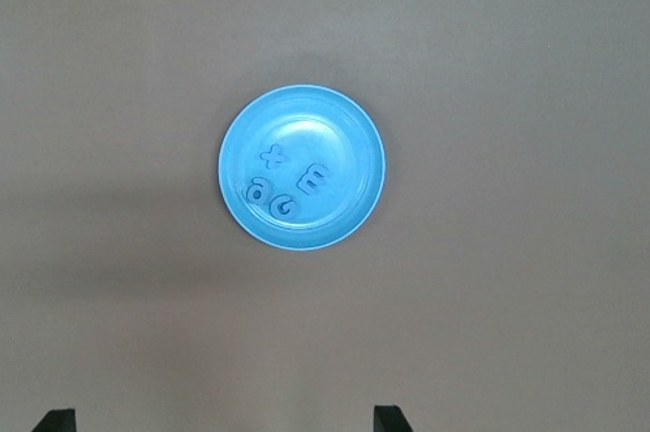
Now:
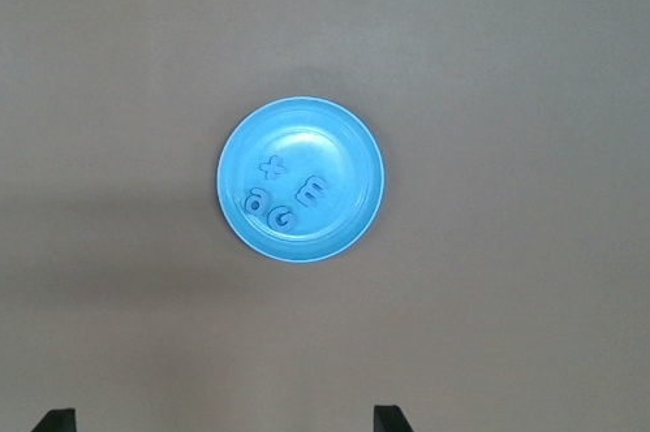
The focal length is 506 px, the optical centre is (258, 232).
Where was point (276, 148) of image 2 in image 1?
[277, 137]
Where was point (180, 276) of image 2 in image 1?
[184, 267]
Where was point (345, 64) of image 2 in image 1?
[344, 50]
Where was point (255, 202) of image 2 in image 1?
[257, 191]
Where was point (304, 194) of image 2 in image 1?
[305, 182]
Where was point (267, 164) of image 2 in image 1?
[268, 153]
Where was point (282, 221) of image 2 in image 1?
[284, 210]
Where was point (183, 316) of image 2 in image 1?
[187, 307]
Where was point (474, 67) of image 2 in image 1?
[474, 50]
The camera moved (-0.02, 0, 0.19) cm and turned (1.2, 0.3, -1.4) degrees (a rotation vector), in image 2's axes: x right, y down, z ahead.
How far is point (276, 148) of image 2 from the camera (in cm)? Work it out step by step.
Match in image 1: (277, 137)
Lens distortion: small
With the camera's turn undone = (277, 137) rotated by (-1.2, -0.3, 1.4) degrees = (276, 148)
Disparity in x = 276 − 276 = 0 px, too small to triangulate
Depth by eye ≈ 60.4 cm
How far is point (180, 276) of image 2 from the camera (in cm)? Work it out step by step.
Match in image 1: (184, 267)
Lens distortion: small
With the camera's turn undone = (184, 267) rotated by (-1.2, -0.3, 1.4) degrees = (180, 276)
Disparity in x = 180 − 180 = 0 px, too small to triangulate
Depth by eye ≈ 65.3 cm
